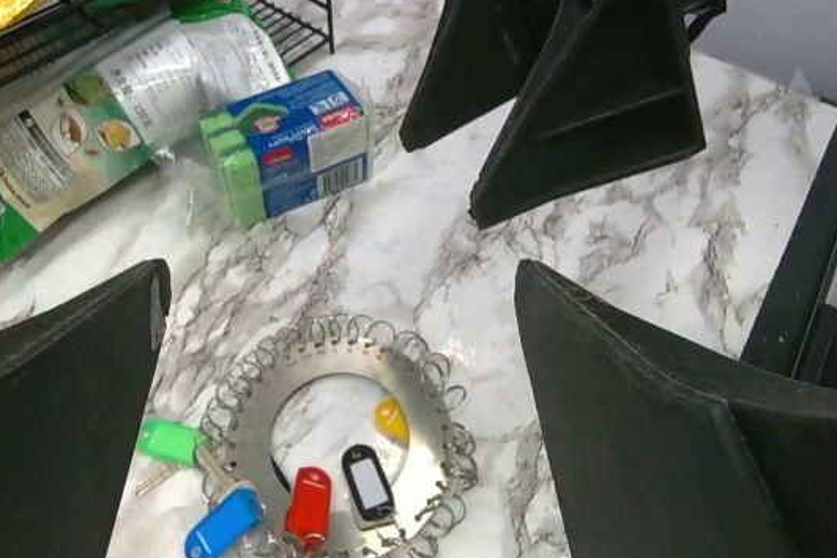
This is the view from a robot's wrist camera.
* **the red tag at 308,517 offset from gripper (L/R) (meters; use signs: + is right):** -0.03
